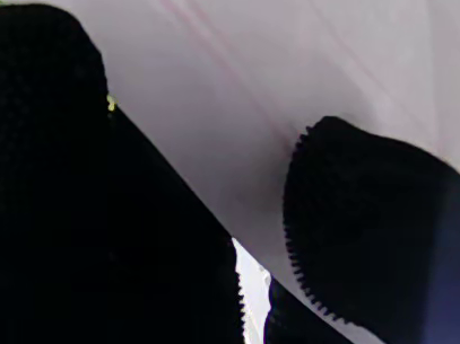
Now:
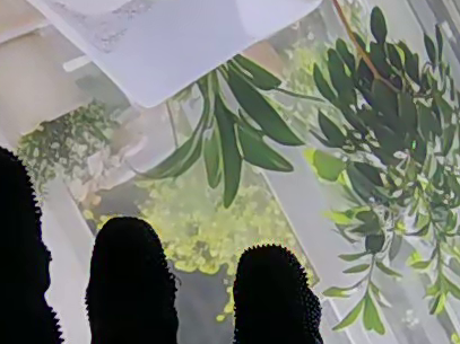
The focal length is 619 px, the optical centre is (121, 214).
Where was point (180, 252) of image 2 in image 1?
hidden
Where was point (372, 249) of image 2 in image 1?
hidden
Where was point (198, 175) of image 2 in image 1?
hidden
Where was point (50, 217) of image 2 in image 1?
out of view
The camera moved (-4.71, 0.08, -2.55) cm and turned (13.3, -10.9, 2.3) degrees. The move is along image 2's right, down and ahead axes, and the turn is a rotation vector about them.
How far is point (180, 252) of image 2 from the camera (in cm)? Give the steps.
Same point in image 1: hidden, so can't triangulate
Estimated depth: about 51.9 cm
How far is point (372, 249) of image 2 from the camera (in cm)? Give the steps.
Same point in image 1: hidden, so can't triangulate
Estimated depth: about 61.0 cm
